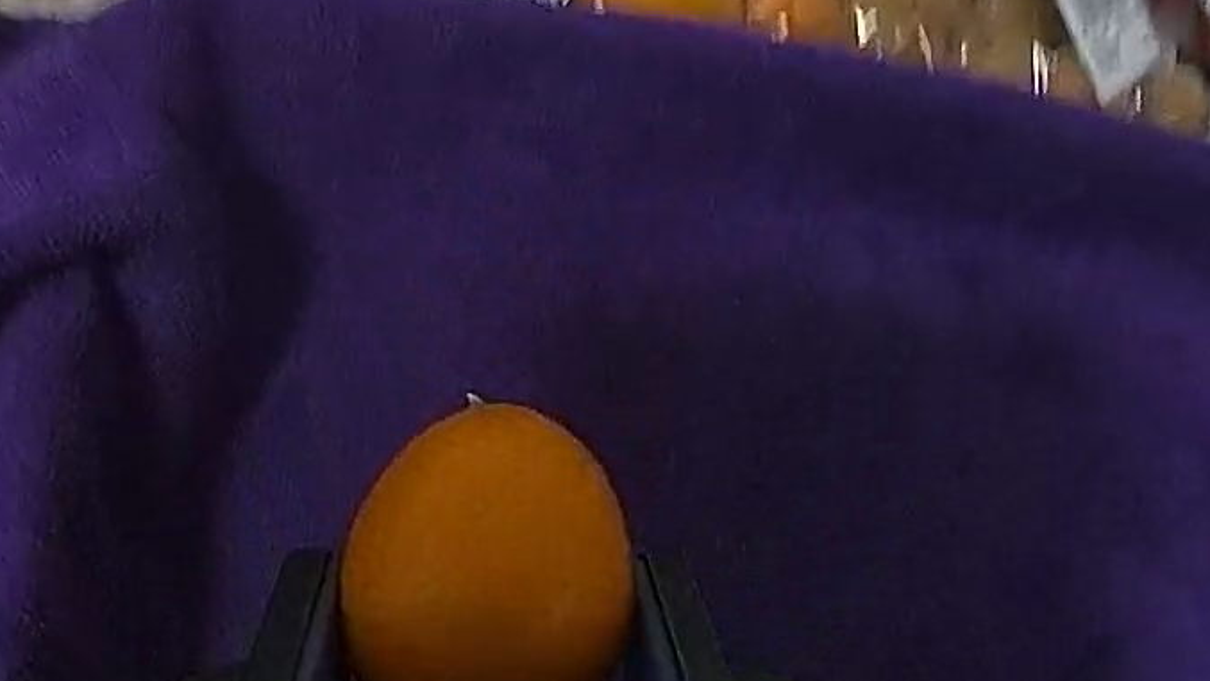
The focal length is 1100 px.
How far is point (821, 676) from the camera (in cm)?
14.4
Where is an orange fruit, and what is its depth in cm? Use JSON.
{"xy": [487, 551], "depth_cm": 10.5}
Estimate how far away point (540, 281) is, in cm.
17.7
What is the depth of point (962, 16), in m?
0.216
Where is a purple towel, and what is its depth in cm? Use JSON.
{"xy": [1103, 463], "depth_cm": 17.5}
